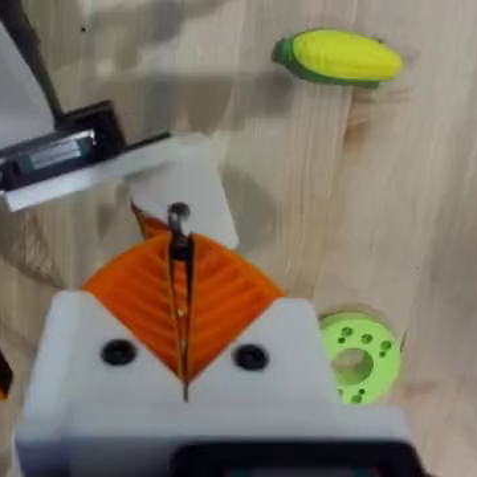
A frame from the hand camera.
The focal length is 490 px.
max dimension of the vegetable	90 mm.
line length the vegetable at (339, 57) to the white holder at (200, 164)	191 mm.
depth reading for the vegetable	337 mm.
